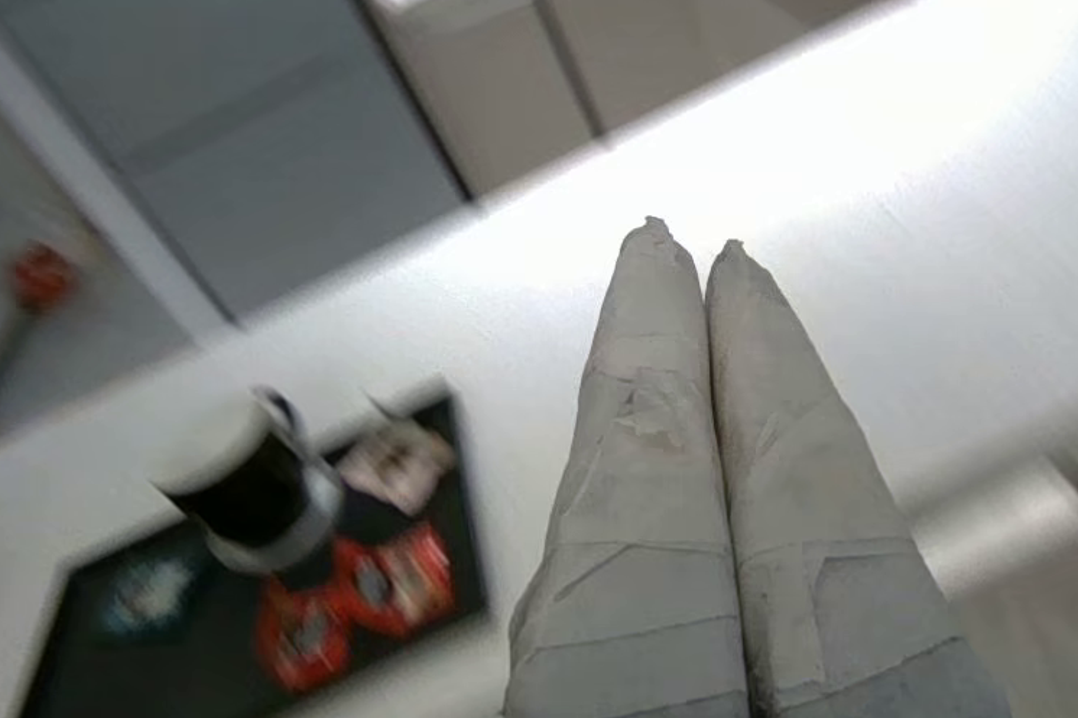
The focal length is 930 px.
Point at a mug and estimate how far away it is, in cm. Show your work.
Location: (242, 474)
Edges: (200, 419), (314, 550)
Apparent span = sqrt((314 - 200)^2 + (550 - 419)^2) = 174 px
Physical span: about 11.9 cm
Depth = focal length * physical span / apparent span = 930 * 11.9 / 174 = 63.6 cm
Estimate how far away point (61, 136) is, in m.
1.718
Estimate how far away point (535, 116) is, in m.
2.010
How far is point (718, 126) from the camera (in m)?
0.901
